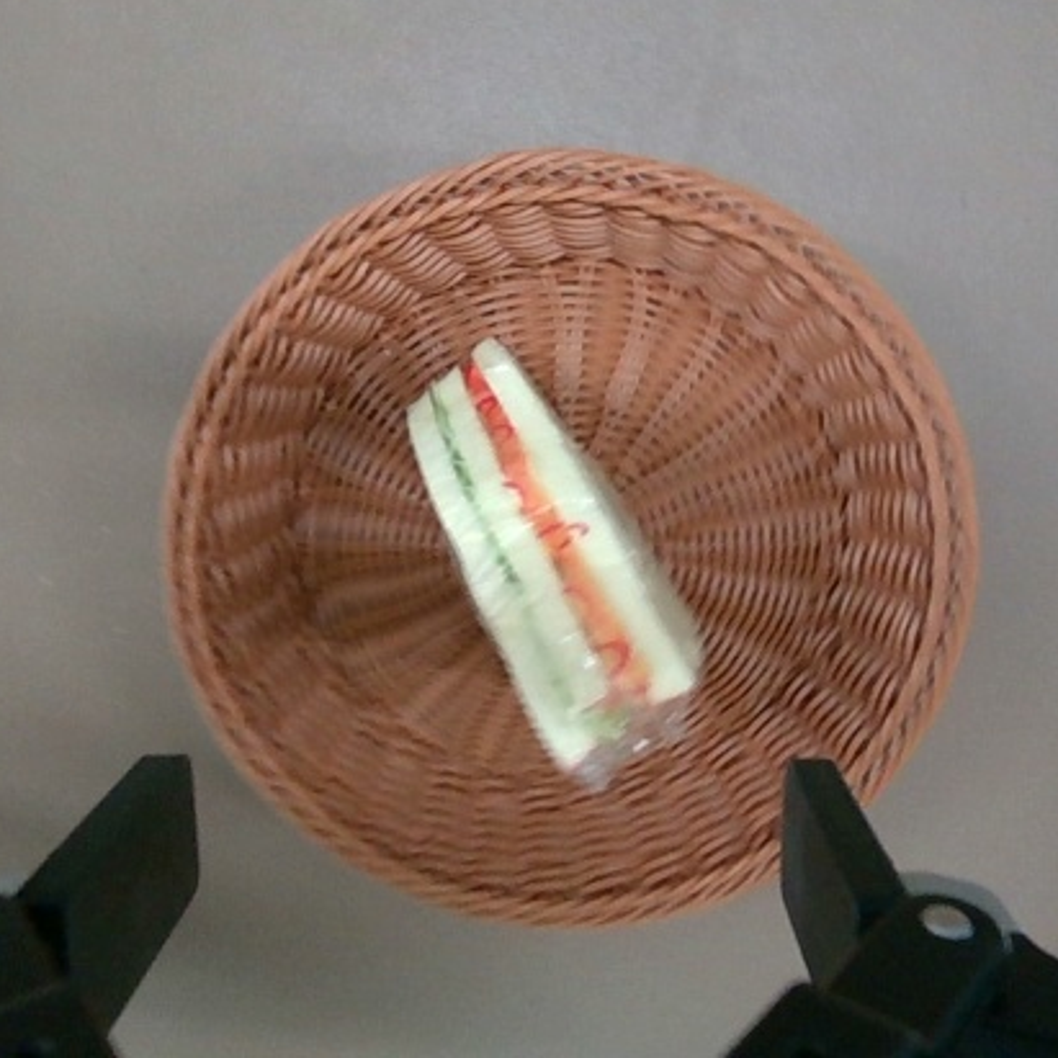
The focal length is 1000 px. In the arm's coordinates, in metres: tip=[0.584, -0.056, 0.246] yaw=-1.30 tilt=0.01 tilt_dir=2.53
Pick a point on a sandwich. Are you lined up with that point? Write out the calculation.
Sandwich: at (552, 557)
Where the gripper would land: (534, 533)
Offset right in the image ≈ 0.005 m
Offset up in the image ≈ -0.007 m
Image right, in the arm's axes = (cos(yaw), sin(yaw)) = (cos(-1.30), sin(-1.30)) = (0.267, -0.964)
Image up, in the arm's axes = (-sin(yaw), cos(yaw)) = (0.964, 0.267)
Move = offset right × image right + offset up × image up = 0.005 × (0.267, -0.964) + (-0.007) × (0.964, 0.267) = (-0.005, -0.007) m
Goal = tip + move = (0.584, -0.056) + (-0.005, -0.007) = (0.579, -0.063) m
Length of the move = √((-0.005)² + (-0.007)²) = 0.009 m
Lined up (within 0.02 m)? 0.009 < 0.02, so yes
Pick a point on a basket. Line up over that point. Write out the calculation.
Basket: at (822, 469)
Where the gripper would land: (534, 533)
Offset right in the image ≈ 0.110 m
Offset up in the image ≈ 0.005 m
Image right, in the arm's axes = (cos(yaw), sin(yaw)) = (cos(-1.30), sin(-1.30)) = (0.267, -0.964)
Image up, in the arm's axes = (-sin(yaw), cos(yaw)) = (0.964, 0.267)
Move = offset right × image right + offset up × image up = 0.110 × (0.267, -0.964) + 0.005 × (0.964, 0.267) = (0.034, -0.105) m
Goal = tip + move = (0.584, -0.056) + (0.034, -0.105) = (0.618, -0.161) m
Length of the move = √(0.034² + (-0.105)²) = 0.110 m
Lined up to begin with (within 0.02 m)? 0.110 ≥ 0.02, so no
